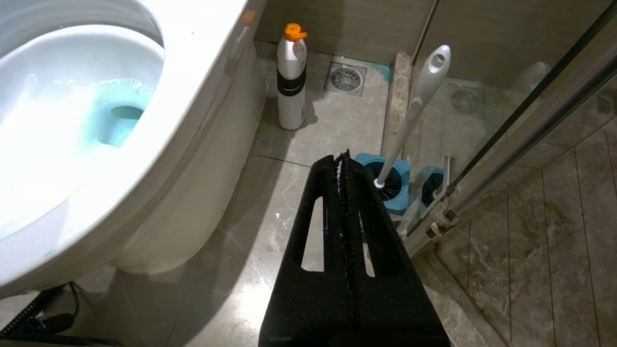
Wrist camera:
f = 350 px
the white bottle at column 292, row 44 width across: 6 centimetres
the white bottle at column 292, row 44 depth estimate: 63 centimetres
depth of the toilet bowl at column 107, row 82: 56 centimetres
